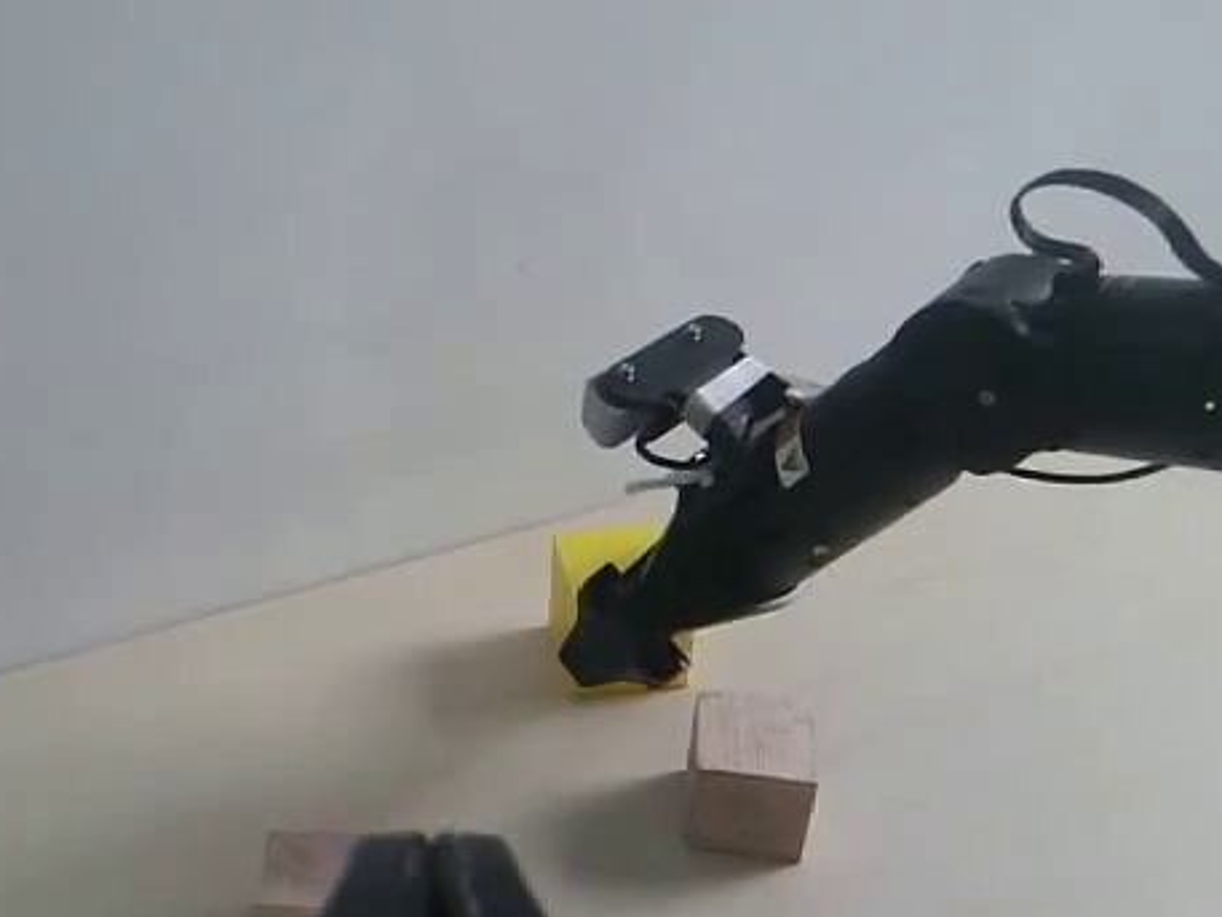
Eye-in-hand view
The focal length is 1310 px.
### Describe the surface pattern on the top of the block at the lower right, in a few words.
Fine wood grain

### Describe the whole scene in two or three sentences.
A black robot arm reaches in from the right, with its gripper at a yellow block on a pale tabletop. Two plain wooden blocks sit nearer the camera, one of them partly cut off at the bottom edge, where the dark tips of another gripper also show. Behind the table is a plain greyish wall.

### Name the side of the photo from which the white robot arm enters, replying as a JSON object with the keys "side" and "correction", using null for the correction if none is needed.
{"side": "right", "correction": "The robot arm is black, not white."}

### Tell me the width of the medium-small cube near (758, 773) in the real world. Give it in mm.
51 mm.

